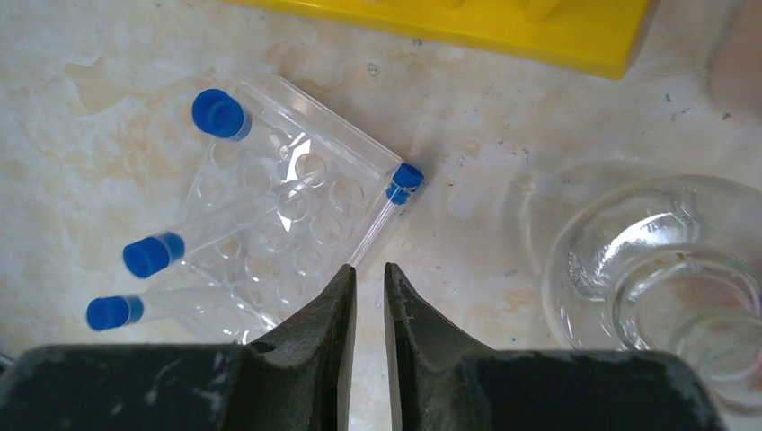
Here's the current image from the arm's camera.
Width-wise, the blue cap @ (115, 312) comes in at 0.5 in.
From the viewpoint of this photo, the blue cap @ (115, 312) is 5.8 in away.
The distance between the lens and the yellow rack @ (572, 33) is 5.6 in.
The Euclidean distance from the blue cap @ (115, 312) to the yellow rack @ (572, 33) measures 8.0 in.
